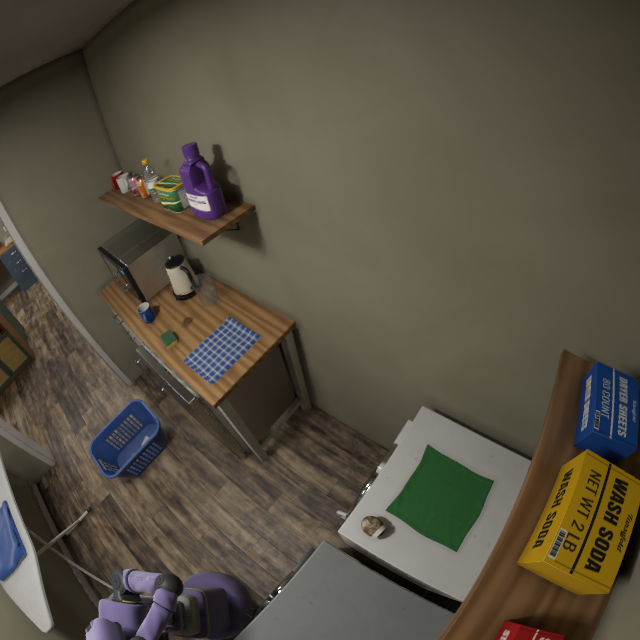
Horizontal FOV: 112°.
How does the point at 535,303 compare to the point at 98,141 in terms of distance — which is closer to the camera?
the point at 535,303

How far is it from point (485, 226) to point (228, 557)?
2089 mm

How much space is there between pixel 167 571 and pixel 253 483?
33.94 inches

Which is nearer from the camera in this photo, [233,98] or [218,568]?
[233,98]

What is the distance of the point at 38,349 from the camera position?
2876 millimetres

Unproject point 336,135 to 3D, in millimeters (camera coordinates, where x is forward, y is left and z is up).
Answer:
(752, -42, 475)

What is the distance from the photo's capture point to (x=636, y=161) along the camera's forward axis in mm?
344

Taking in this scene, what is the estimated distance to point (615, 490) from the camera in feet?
1.046

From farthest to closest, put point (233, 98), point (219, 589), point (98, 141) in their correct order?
point (98, 141), point (219, 589), point (233, 98)

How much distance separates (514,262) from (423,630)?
1.148m

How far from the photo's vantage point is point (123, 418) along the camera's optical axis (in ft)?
6.611

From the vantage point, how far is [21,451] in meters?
1.659

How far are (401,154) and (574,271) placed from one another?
1.592 ft

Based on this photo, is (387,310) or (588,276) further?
(387,310)

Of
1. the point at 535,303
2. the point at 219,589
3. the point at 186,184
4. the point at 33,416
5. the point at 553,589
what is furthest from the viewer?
the point at 33,416

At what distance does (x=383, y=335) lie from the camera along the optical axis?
47.49 inches

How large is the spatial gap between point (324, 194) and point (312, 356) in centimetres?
97.7

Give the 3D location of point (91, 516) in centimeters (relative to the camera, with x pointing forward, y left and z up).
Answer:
(168.8, 168.0, -144.5)

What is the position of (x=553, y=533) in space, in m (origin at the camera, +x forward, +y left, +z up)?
(0.316, -0.338, -0.309)

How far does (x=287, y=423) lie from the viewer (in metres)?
2.158

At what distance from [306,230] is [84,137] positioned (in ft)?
5.331

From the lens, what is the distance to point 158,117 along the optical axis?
1130 mm

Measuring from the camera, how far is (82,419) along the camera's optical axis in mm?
2250
